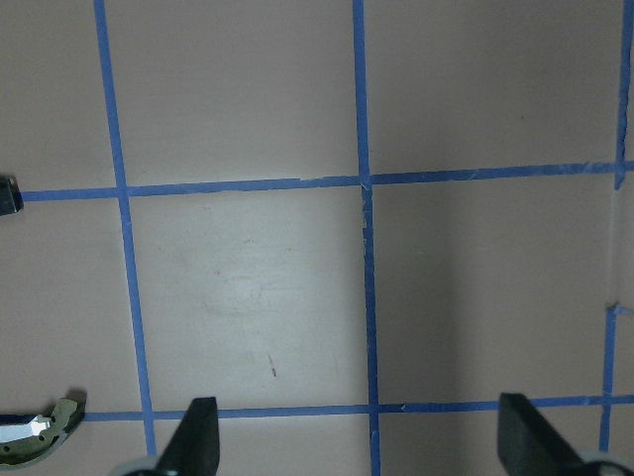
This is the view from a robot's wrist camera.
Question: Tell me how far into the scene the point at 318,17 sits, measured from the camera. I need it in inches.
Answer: I'd estimate 16.7 in.

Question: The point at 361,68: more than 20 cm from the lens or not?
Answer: Yep.

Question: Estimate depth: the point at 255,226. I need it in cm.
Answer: About 45.7 cm.

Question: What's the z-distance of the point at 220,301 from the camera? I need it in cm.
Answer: Estimated at 47.1 cm.

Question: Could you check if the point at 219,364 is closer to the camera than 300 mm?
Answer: Nope.

